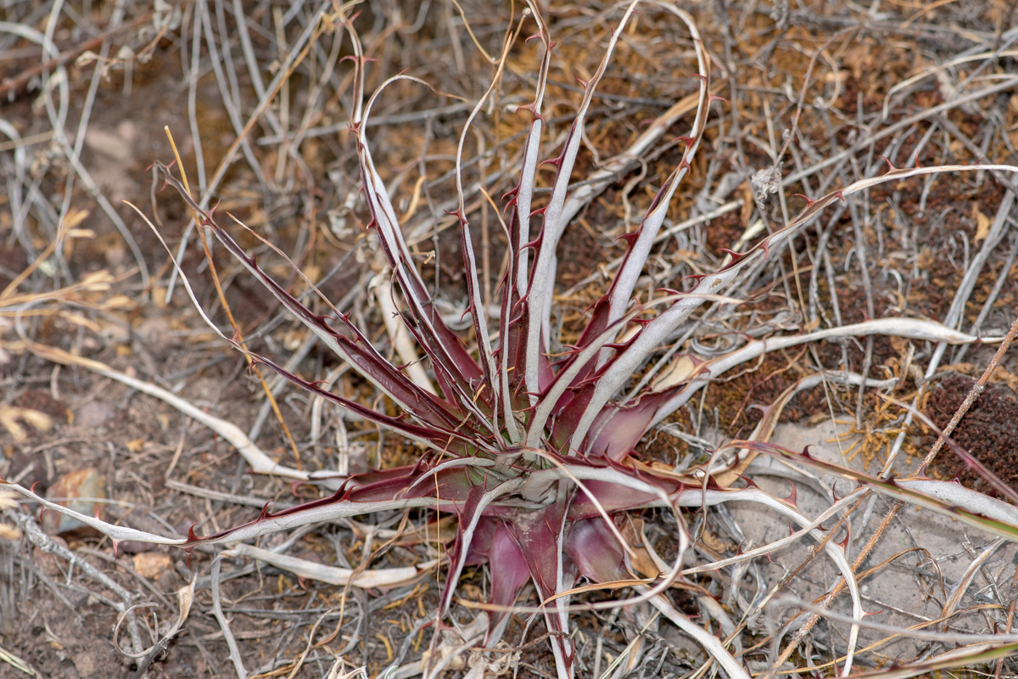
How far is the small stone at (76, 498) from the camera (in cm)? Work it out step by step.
Opposite edges: (73, 471), (73, 529)
Physical size ≈ 2.4 cm
Apparent size = 529 − 471 = 58 px
Focal length ≈ 2960 px
Depth = focal length × physical size / apparent size = 2960 × 2.4 / 58 = 122.5 cm
